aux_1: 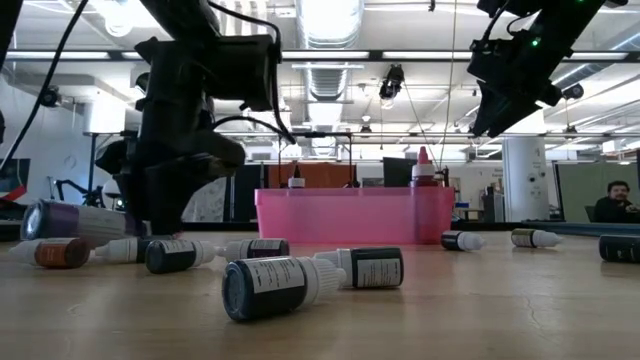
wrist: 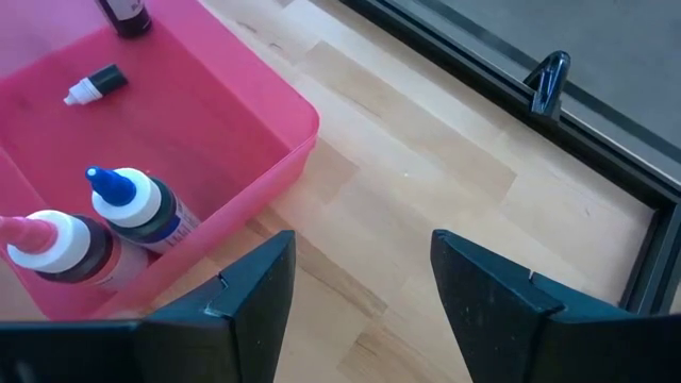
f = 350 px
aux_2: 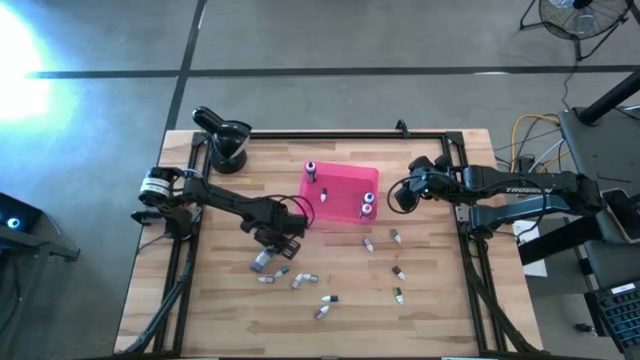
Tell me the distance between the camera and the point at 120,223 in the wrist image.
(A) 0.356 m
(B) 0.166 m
B
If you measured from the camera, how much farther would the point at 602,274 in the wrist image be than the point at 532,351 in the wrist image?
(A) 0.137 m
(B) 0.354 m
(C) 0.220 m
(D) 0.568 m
C
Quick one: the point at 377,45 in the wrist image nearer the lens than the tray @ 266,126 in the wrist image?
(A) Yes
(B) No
B
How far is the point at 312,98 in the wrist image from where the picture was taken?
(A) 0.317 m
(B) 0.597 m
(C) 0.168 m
A
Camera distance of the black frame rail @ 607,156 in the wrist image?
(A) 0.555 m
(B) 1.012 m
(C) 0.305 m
C
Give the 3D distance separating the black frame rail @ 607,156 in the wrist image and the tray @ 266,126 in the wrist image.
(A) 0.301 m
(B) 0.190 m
A
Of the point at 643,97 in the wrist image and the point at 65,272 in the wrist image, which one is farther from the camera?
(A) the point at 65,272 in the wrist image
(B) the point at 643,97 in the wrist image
B
